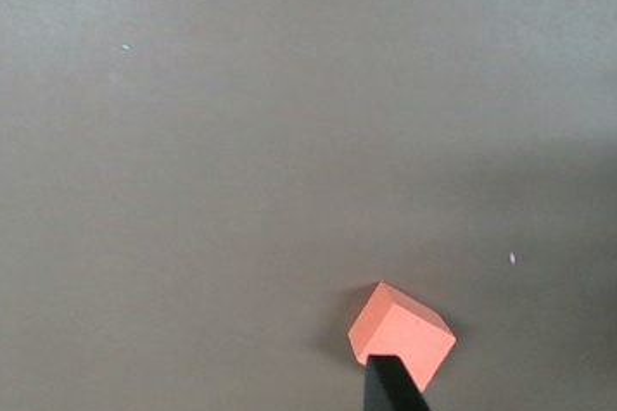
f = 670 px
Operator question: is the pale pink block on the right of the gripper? Yes
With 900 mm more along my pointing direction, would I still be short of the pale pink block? No
